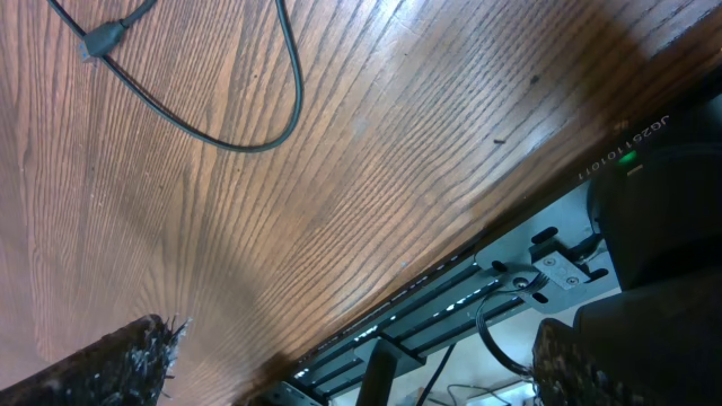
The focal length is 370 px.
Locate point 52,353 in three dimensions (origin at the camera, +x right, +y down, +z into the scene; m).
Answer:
(-0.640, 0.320, 0.760)

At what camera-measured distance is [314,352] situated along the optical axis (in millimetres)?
408

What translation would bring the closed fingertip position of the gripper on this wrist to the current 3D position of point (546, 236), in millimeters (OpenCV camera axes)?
(103, -16, 103)

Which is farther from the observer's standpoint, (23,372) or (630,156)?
(23,372)

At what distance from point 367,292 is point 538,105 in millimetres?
208

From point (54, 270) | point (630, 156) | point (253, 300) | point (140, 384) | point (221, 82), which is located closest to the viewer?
point (140, 384)

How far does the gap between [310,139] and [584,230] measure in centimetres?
17.0

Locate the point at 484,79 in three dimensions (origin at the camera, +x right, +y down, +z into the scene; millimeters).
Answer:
(68, -65, 195)

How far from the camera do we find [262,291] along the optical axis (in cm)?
38.0

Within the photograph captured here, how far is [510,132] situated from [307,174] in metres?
0.140

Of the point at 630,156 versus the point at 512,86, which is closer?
the point at 630,156

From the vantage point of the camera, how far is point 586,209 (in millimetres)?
158

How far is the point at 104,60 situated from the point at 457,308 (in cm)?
32.0

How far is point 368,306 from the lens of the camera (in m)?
0.339

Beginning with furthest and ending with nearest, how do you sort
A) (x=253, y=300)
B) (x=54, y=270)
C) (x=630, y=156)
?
(x=54, y=270), (x=253, y=300), (x=630, y=156)

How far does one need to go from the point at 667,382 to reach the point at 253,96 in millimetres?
242

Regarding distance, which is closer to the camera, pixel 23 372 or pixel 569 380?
pixel 569 380

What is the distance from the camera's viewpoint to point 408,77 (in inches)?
8.14

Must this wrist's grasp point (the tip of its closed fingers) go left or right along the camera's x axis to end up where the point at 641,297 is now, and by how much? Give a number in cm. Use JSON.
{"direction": "right", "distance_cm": 7.7}

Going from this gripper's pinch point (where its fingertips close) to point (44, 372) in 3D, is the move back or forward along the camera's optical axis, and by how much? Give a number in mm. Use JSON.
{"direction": "back", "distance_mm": 32}

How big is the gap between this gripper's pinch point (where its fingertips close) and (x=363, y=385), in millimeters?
250

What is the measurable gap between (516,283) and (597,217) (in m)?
0.098

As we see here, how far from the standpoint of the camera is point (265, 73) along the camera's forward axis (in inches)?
9.17

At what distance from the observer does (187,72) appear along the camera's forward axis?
0.251m

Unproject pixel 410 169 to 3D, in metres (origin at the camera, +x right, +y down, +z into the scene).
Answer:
(0.034, -0.021, 0.242)

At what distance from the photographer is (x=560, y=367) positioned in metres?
0.085

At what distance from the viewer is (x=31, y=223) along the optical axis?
0.451 meters
